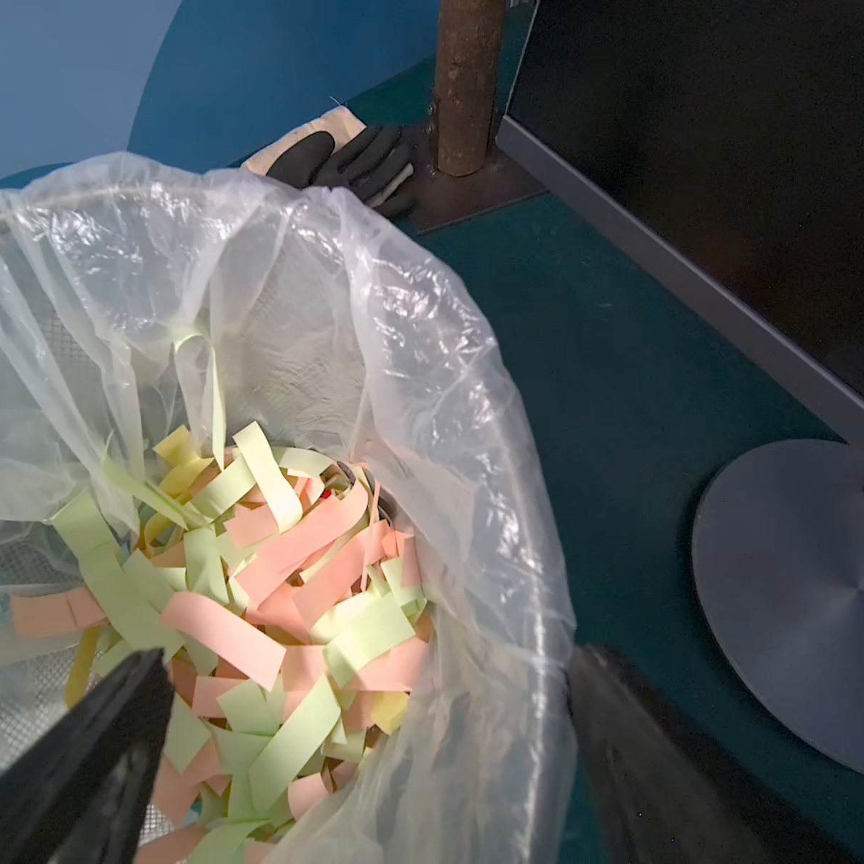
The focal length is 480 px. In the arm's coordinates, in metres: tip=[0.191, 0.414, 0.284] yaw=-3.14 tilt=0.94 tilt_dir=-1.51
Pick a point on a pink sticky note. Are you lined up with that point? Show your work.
Pink sticky note: at (194, 613)
Where the gripper would land if lowered straight down: (389, 675)
Error right in the image ≈ -0.105 m
Error up in the image ≈ 0.026 m
Image right, in the arm's axes = (cos(yaw), sin(yaw)) = (cos(-3.14), sin(-3.14)) = (-1.000, -0.002)
Image up, in the arm's axes = (-sin(yaw), cos(yaw)) = (0.002, -1.000)
Move = error right × image right + error up × image up = -0.105 × (-1.000, -0.002) + 0.026 × (0.002, -1.000) = (0.105, -0.026) m
Goal = tip + move = (0.191, 0.414) + (0.105, -0.026) = (0.296, 0.388) m
Distance to move = √(0.105² + (-0.026)²) = 0.108 m
Lined up (within 0.02 m)? 0.108 ≥ 0.02, so no
